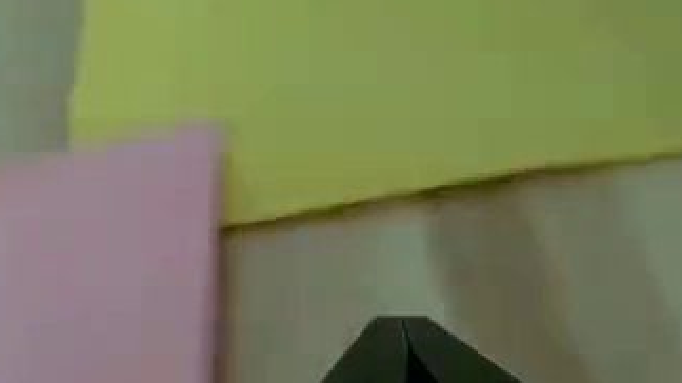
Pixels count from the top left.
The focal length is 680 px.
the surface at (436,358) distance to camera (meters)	0.087
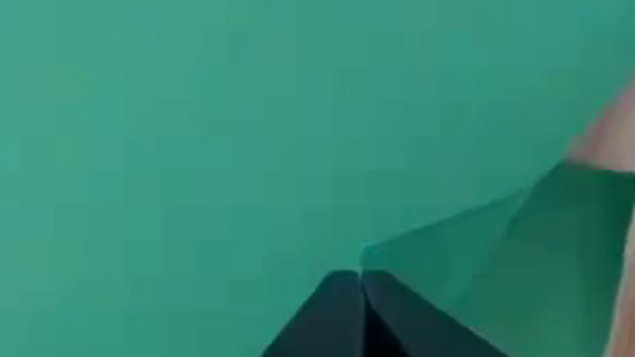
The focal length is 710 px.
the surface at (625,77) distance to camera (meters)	0.228
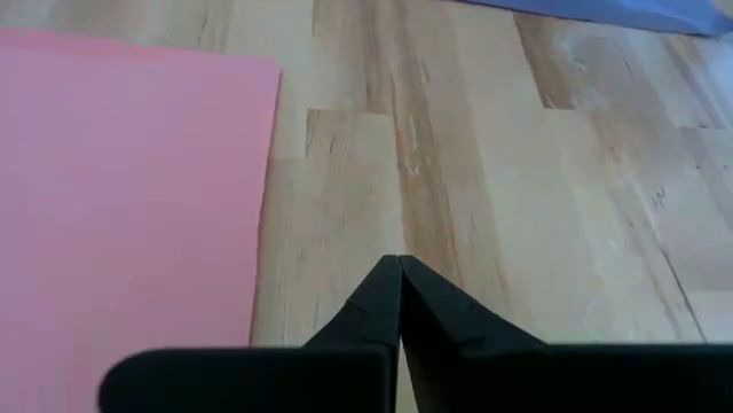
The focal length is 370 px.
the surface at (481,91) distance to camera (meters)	0.212
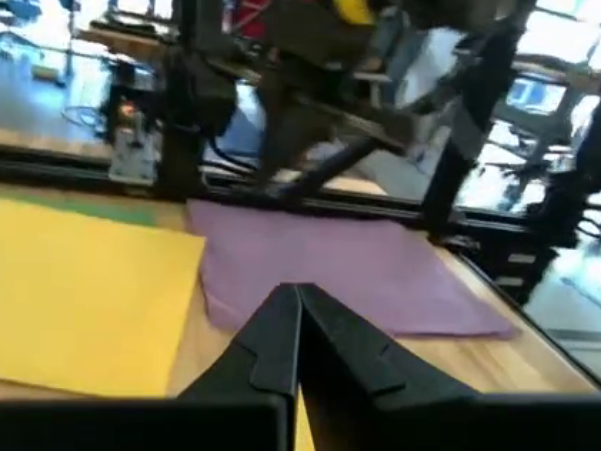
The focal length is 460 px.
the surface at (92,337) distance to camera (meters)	0.323
